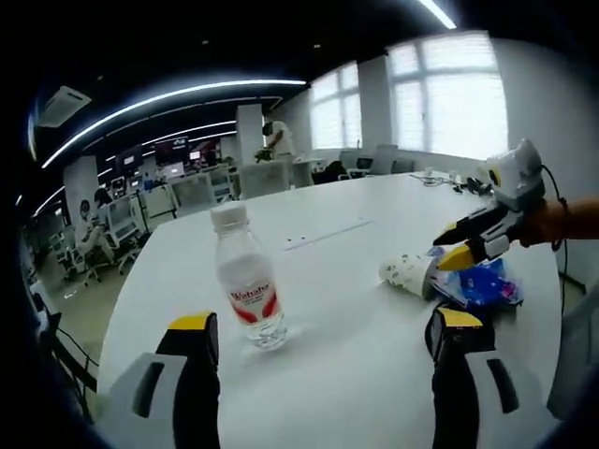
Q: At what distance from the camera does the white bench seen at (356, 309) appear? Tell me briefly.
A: It's about 26.9 cm away.
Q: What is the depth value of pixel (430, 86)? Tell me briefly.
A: 175.2 cm from the camera.
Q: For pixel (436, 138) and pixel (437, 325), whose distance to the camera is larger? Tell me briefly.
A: Probably pixel (436, 138).
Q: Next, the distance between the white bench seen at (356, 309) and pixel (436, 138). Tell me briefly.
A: Estimated: 262.2 cm.
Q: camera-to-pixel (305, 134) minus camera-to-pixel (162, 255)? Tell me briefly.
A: Pixel (305, 134) is farther by 423.7 cm.
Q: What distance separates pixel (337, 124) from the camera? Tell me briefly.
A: Somewhere near 360.6 cm.
